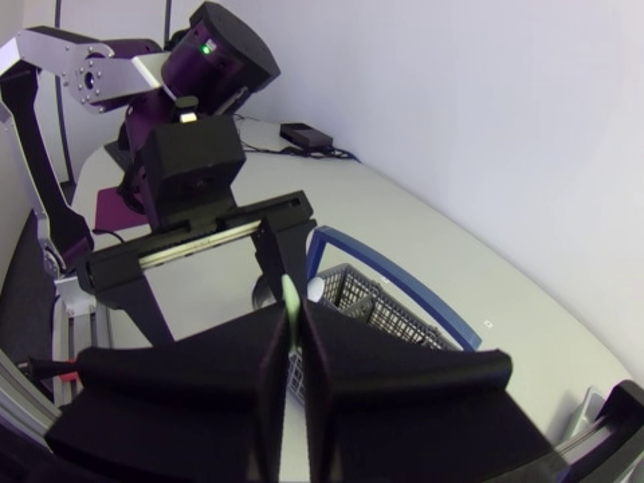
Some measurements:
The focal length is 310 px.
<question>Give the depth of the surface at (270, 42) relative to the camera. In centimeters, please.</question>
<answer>About 144.8cm.</answer>
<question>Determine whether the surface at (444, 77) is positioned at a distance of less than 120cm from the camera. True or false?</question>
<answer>True</answer>
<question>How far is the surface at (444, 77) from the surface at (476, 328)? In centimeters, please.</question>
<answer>About 67.5cm.</answer>
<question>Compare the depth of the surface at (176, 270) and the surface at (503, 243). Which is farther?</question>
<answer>The surface at (503, 243).</answer>
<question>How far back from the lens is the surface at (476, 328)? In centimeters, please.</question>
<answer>Around 51.5cm.</answer>
